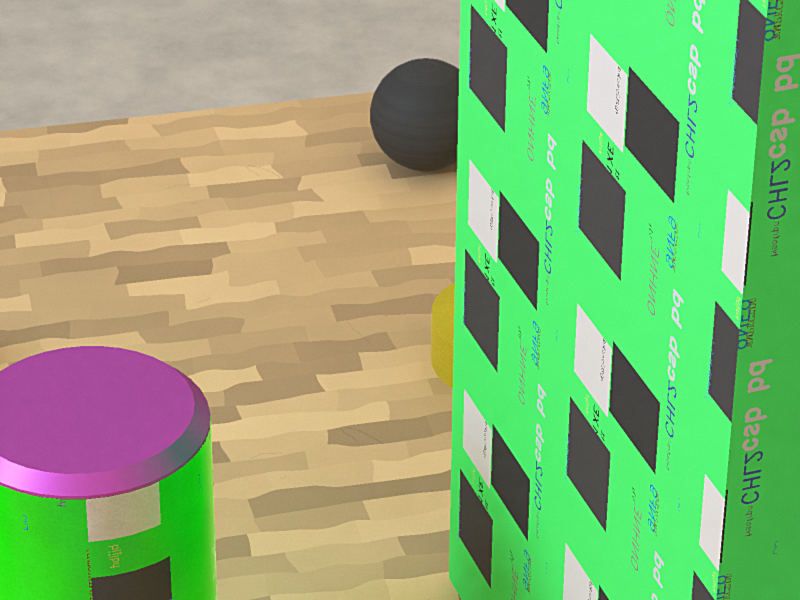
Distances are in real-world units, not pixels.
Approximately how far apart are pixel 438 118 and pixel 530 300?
0.308 meters

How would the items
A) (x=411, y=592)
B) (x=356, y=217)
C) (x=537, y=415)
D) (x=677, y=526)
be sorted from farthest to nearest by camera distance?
(x=356, y=217) → (x=411, y=592) → (x=537, y=415) → (x=677, y=526)

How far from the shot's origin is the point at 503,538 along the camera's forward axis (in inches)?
32.06

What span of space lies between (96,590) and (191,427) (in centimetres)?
4.8

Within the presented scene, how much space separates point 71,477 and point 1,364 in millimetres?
264

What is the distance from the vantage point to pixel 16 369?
0.753 m

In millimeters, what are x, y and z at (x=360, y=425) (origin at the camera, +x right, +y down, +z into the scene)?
(-13, 42, 942)

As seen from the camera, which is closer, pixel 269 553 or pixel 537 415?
pixel 537 415

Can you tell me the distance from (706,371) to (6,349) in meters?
0.389

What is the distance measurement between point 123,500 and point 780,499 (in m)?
0.169

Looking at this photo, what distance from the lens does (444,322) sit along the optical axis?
96.0cm

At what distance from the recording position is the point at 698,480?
2.182ft

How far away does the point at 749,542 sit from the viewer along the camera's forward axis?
662 mm

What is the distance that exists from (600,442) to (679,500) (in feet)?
0.160

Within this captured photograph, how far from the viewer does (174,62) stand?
280.2 centimetres

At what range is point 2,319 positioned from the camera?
39.16 inches

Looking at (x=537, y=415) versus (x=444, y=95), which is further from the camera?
(x=444, y=95)

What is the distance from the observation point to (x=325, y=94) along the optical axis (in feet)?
9.020

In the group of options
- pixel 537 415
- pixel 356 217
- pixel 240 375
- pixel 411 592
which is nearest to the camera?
pixel 537 415

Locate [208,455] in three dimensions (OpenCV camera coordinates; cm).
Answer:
(-5.0, 4.1, 74.0)

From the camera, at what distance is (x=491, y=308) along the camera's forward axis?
0.787 metres

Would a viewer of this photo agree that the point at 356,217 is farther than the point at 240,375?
Yes

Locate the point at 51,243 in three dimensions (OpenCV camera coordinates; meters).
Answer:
(-0.128, -0.021, 1.037)
